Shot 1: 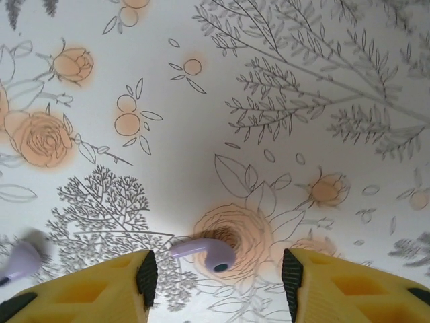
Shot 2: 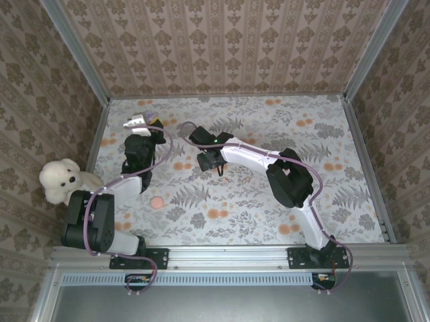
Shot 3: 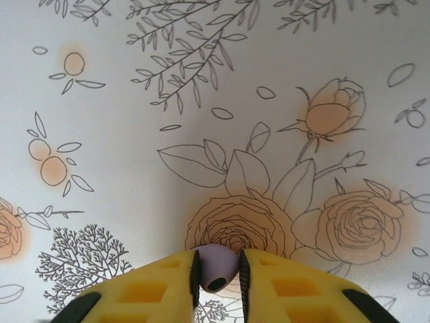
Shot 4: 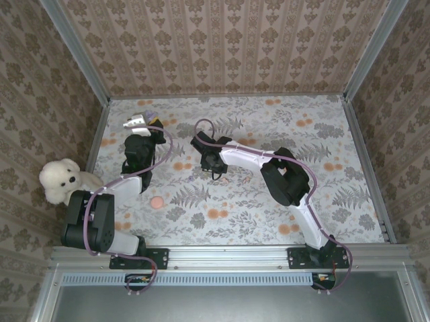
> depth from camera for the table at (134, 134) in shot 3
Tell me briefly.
Close to 95 millimeters.
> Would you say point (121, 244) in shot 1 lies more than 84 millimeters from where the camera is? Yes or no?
yes
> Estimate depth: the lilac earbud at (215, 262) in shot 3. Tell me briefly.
Close to 92 millimeters.
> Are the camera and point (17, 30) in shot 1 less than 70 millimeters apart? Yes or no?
no
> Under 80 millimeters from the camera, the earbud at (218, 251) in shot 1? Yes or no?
no
